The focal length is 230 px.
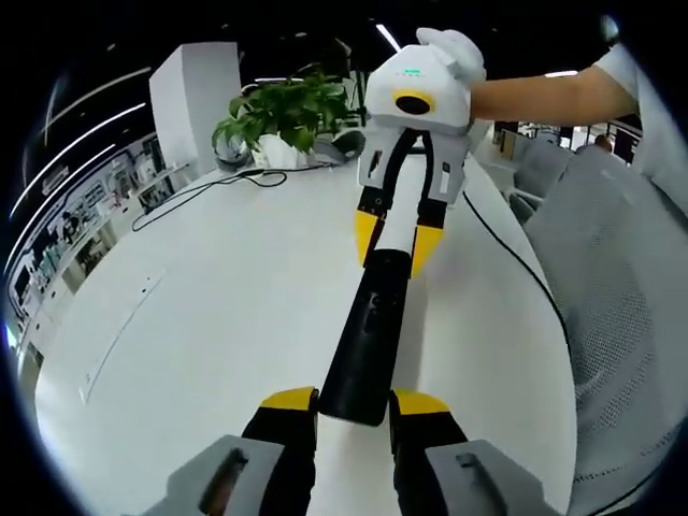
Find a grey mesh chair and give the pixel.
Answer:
(617,278)

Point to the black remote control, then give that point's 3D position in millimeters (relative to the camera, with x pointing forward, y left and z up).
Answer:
(364, 339), at (133, -5, -38)

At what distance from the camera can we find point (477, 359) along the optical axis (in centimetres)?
17.0

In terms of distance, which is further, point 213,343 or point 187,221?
point 187,221

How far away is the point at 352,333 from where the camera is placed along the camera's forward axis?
0.137m

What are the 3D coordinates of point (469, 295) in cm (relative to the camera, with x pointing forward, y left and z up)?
(22.2, -12.0, -2.0)

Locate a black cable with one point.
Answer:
(205, 188)

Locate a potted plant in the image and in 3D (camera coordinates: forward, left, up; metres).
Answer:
(283, 116), at (0.441, 0.184, 0.398)

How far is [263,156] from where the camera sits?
62.3 cm

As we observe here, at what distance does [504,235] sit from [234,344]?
15.31 inches

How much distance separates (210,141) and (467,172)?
3004mm

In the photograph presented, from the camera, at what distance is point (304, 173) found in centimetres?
54.9

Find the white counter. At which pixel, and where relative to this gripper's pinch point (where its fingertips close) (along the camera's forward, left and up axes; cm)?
[205, 321], offset (9.2, 17.2, -0.2)

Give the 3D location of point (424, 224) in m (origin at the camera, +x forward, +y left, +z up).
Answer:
(0.178, -0.055, 0.043)

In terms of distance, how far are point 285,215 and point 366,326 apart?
1.002 ft

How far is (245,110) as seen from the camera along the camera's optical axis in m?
0.468

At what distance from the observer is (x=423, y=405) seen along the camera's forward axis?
0.082 metres

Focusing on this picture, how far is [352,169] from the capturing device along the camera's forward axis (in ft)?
1.773

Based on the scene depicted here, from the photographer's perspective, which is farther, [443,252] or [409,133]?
[443,252]

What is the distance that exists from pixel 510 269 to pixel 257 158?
0.778 metres

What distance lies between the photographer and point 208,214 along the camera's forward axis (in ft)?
1.441

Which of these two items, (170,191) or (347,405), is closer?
(347,405)
